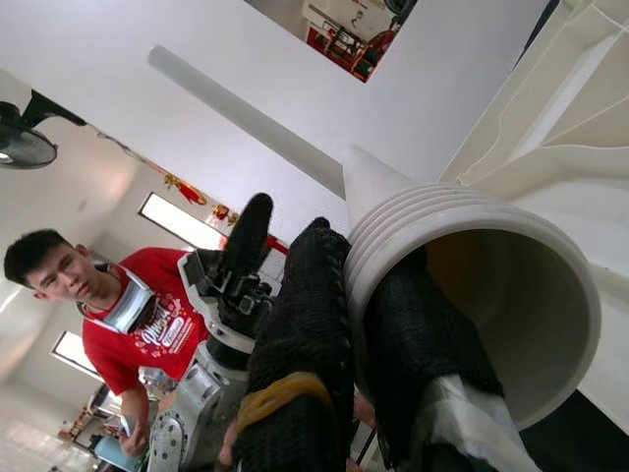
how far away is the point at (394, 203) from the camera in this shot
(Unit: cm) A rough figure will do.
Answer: Around 8 cm
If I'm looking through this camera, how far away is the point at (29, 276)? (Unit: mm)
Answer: Around 1205 mm
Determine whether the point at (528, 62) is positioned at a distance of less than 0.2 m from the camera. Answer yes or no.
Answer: No
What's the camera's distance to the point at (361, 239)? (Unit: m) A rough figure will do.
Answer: Around 0.08 m
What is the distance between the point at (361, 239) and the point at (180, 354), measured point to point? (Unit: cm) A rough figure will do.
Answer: Around 144 cm
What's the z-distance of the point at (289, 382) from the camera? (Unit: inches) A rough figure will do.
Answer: Around 3 in
